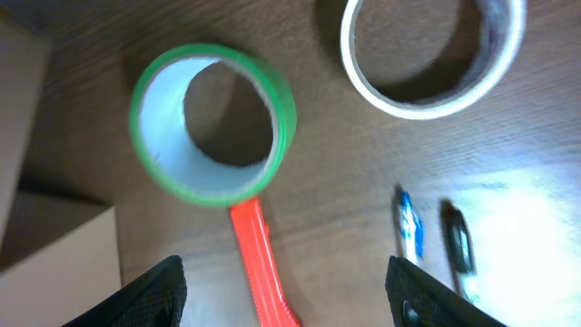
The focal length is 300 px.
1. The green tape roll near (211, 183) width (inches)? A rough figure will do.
~4 in
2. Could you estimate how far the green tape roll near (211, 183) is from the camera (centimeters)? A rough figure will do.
~19 cm
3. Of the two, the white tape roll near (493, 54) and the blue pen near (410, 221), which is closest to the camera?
the white tape roll
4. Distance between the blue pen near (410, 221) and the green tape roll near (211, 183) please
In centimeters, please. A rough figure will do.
~14 cm
